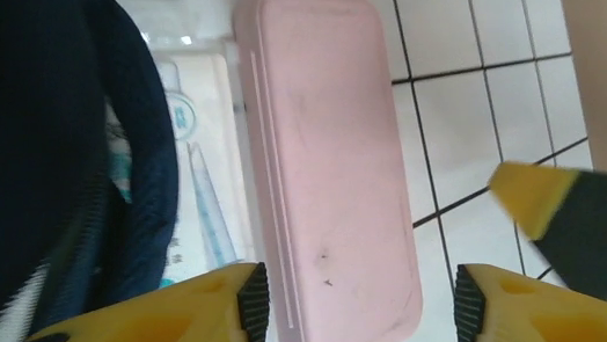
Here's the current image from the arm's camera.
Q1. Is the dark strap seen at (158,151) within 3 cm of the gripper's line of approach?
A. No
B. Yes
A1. A

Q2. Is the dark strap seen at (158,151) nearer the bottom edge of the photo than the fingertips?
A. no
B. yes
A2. A

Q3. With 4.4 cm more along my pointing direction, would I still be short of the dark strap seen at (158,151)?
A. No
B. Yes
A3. B

